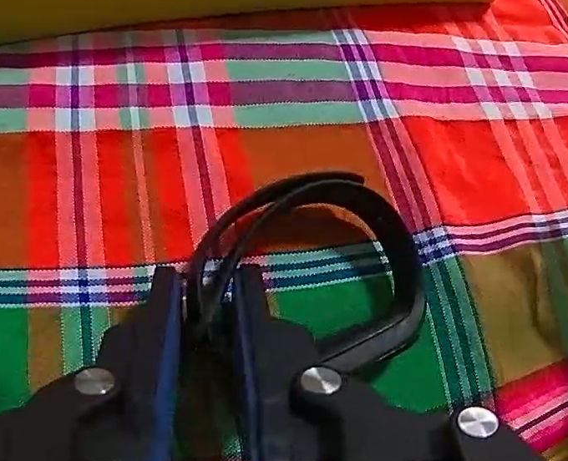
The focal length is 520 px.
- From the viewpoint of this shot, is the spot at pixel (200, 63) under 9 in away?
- yes
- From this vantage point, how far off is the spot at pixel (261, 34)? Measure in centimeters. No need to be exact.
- The depth is 17 cm.
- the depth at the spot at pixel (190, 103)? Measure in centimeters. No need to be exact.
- It's about 15 cm away.
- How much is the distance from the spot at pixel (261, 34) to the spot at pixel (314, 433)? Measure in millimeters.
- They're about 140 mm apart.
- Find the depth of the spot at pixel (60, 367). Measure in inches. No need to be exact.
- I'd say 5 in.
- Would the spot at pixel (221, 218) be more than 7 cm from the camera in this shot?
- yes
